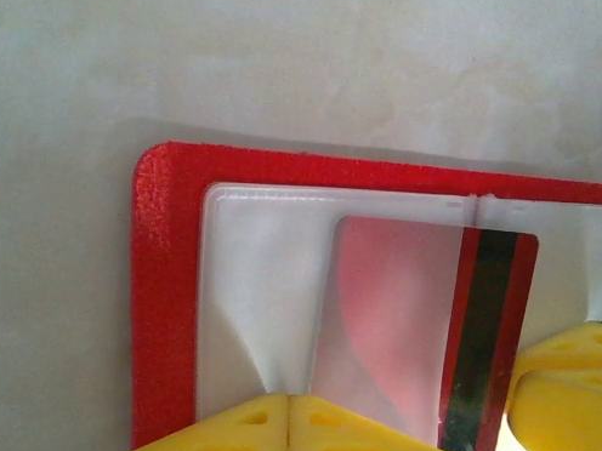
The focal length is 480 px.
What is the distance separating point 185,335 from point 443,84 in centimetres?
7.5

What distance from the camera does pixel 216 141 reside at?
3.22 inches

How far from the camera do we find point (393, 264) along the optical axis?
10.1cm

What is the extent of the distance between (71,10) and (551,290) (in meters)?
0.124

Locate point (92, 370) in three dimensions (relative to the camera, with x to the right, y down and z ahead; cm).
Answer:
(-3.4, 2.4, 7.7)

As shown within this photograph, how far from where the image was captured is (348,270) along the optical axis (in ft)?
0.313

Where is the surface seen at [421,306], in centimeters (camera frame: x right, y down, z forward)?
(2.7, 1.8, 10.6)

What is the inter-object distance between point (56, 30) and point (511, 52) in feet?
0.321

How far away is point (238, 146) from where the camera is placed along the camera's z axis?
8.4 cm

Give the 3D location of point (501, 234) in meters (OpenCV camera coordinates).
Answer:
(0.047, 0.002, 0.114)

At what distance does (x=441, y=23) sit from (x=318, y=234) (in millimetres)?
53

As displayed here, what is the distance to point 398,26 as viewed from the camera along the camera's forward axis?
0.320 feet

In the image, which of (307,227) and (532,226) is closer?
(307,227)

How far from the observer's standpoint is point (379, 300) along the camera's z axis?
10.0 centimetres

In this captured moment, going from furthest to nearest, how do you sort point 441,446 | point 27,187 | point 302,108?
1. point 441,446
2. point 302,108
3. point 27,187

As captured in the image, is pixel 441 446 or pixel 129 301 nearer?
pixel 129 301

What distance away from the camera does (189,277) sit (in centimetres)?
7.7

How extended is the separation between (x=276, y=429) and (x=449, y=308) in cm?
5.4

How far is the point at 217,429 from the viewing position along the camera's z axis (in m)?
0.073

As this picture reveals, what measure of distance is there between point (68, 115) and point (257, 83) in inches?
1.25

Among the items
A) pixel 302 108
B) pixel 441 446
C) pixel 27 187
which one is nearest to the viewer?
pixel 27 187

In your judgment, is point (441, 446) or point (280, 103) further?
point (441, 446)

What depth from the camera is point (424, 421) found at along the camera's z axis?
11.1 cm
